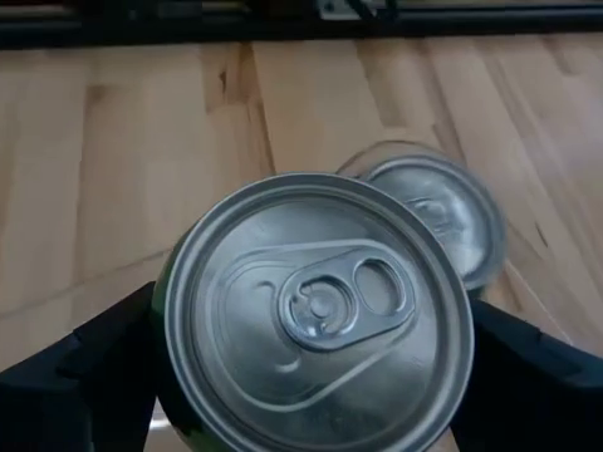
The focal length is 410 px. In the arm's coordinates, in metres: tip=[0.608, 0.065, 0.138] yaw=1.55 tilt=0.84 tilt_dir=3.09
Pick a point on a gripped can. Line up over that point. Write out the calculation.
Gripped can: pixel (312, 318)
Spot straight below the gripper: (285, 296)
Offset right in the picture ≈ 0.000 m
Offset up in the picture ≈ -0.014 m
Picture right, in the arm's axes = (cos(yaw), sin(yaw)) = (cos(1.55), sin(1.55)) = (0.021, 1.000)
Picture up, in the arm's axes = (-sin(yaw), cos(yaw)) = (-1.000, 0.021)
Move = offset right * picture right + offset up * picture up = 0.000 * (0.021, 1.000) + (-0.014) * (-1.000, 0.021) = (0.014, 0.000) m
Goal = tip + move = (0.608, 0.065) + (0.014, 0.000) = (0.622, 0.065) m
Length of the move = sqrt(0.014^2 + 0.000^2) = 0.014 m
Already lined up (within 0.02 m)? 0.014 < 0.02, so yes
